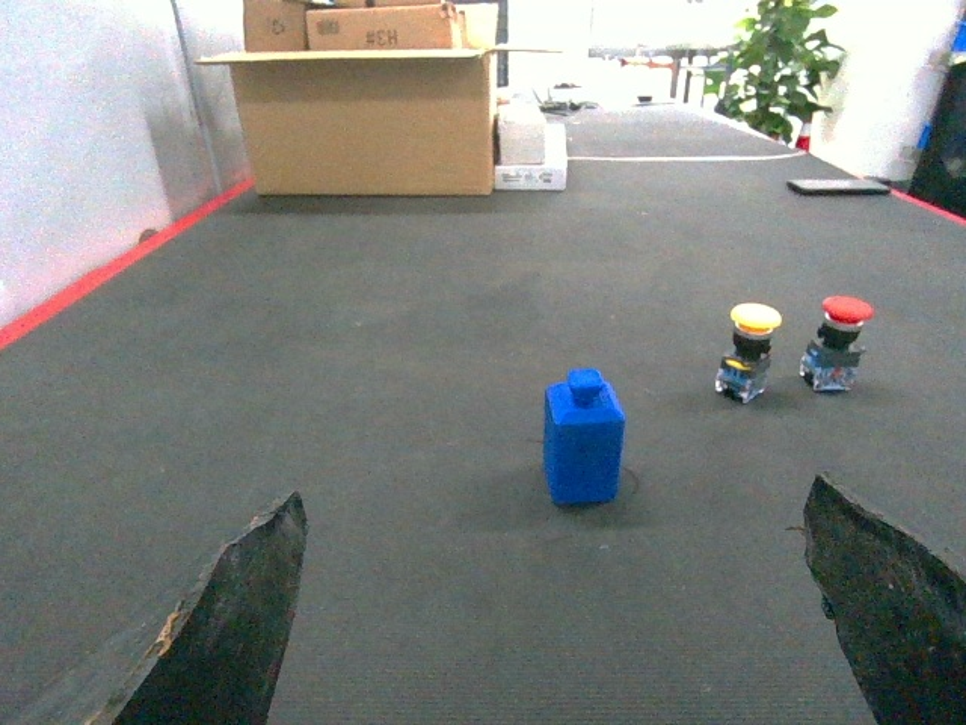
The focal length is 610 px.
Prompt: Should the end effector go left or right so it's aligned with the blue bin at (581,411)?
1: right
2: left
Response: 1

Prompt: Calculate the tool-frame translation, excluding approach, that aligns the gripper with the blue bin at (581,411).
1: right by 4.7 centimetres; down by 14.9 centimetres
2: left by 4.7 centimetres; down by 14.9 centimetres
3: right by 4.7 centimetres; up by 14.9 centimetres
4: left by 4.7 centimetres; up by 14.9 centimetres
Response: 1

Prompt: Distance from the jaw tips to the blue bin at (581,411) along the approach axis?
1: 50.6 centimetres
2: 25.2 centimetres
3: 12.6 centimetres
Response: 2

